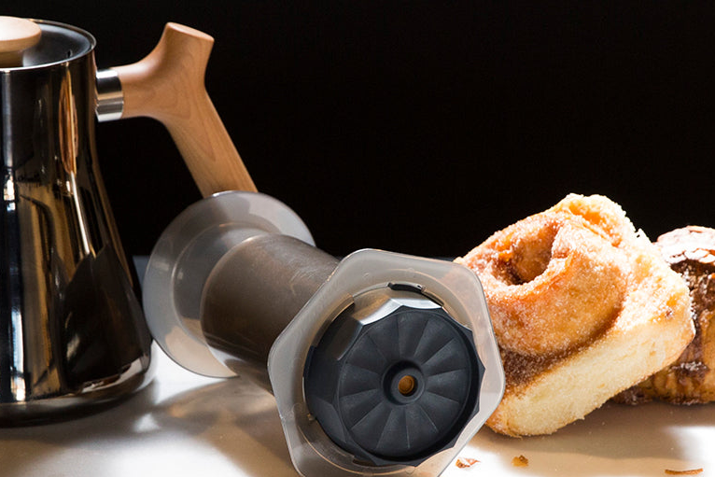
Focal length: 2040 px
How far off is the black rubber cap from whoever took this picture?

88.1 cm

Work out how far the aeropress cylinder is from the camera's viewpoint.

88.4 cm

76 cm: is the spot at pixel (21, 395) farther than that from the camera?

Yes

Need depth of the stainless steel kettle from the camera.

96.7 cm

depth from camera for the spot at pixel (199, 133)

105.9 cm

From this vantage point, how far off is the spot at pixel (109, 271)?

101.0 cm

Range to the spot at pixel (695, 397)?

102.4 cm

